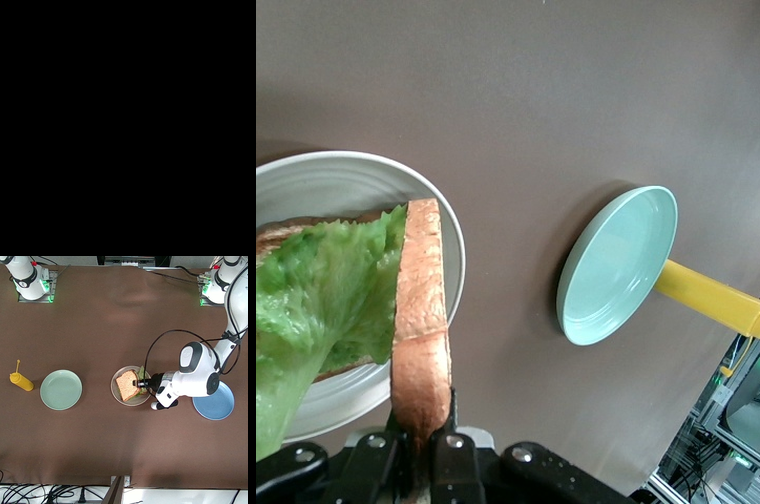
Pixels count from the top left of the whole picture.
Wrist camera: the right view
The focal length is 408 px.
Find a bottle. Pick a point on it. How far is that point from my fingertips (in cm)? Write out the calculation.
Where the fingertips would meet: pixel (425, 410), depth: about 16.4 cm
Bottle: pixel (715, 299), depth: about 51.2 cm
Ahead = object depth - fingertip depth = 51.2 - 16.4 = 34.8 cm
Right of the fingertips: about 34.6 cm
Down from the fingertips: about -0.7 cm
Distance = sqrt(ahead^2 + right^2 + down^2) = sqrt(34.8^2 + 34.6^2 + (-0.7)^2) = 49.1 cm
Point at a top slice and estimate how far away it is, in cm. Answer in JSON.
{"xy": [421, 325], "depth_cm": 13.8}
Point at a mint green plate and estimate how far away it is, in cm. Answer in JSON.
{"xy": [615, 268], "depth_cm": 49.3}
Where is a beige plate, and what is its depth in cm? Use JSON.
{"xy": [321, 173], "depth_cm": 21.4}
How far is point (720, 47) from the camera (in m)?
0.42
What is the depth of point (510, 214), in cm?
34.3
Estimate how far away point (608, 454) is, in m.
0.88
